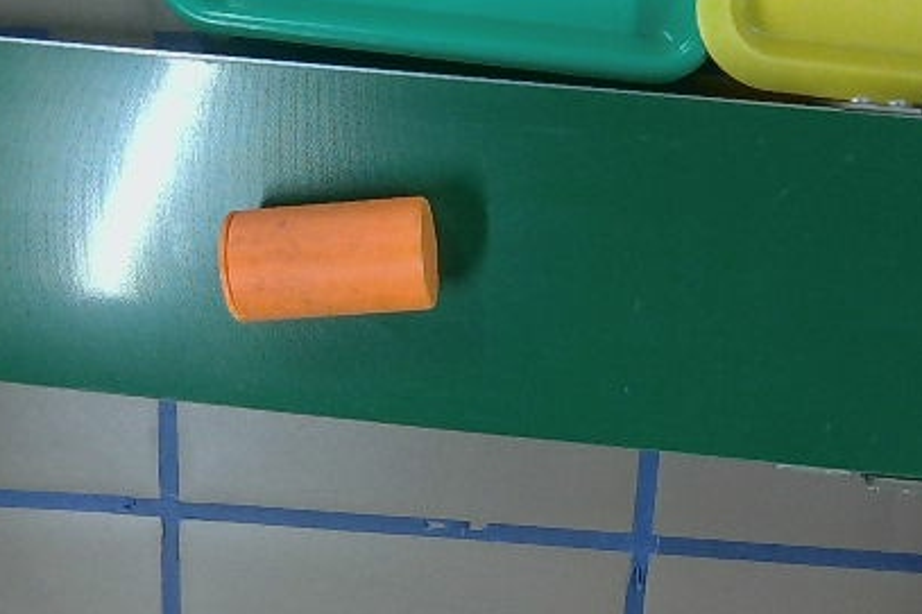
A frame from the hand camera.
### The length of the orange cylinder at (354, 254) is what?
86mm.

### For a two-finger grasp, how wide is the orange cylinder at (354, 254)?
44mm.

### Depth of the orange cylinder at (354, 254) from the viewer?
412mm.

